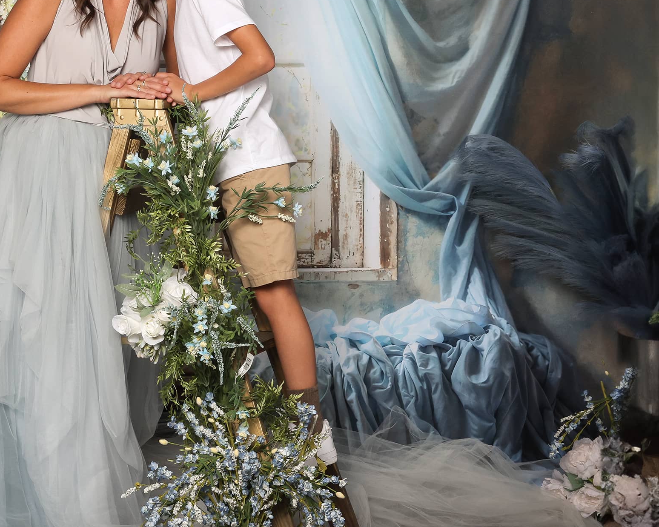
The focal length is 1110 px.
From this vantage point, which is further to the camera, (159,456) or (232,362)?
(159,456)

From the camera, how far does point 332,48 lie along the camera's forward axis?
3823 mm

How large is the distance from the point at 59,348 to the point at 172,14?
0.95 metres

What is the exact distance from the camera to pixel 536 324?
416 centimetres

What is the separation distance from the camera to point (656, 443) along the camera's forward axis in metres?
3.88

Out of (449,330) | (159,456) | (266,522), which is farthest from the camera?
(449,330)

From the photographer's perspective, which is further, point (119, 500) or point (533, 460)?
point (533, 460)

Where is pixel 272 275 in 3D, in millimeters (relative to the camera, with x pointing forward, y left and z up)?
(2740, 142, -30)

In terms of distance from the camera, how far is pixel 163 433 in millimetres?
3517

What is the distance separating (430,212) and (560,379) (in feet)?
2.38

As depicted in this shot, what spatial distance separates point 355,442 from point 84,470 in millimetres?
1195

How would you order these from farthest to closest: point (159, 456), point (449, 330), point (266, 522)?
point (449, 330)
point (159, 456)
point (266, 522)

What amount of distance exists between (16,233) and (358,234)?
1822 millimetres

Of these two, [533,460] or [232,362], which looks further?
[533,460]

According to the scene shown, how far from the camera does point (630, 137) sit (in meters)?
4.00

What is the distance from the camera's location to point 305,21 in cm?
380

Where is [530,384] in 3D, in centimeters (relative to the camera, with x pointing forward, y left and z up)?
(372, -65, -39)

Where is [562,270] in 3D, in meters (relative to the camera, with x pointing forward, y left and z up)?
(3.86, -0.78, -0.02)

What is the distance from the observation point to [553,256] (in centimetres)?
384

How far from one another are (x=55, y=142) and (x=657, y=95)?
98.9 inches

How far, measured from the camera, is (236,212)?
8.30ft

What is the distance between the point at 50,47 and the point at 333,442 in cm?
145

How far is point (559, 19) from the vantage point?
4.10 m
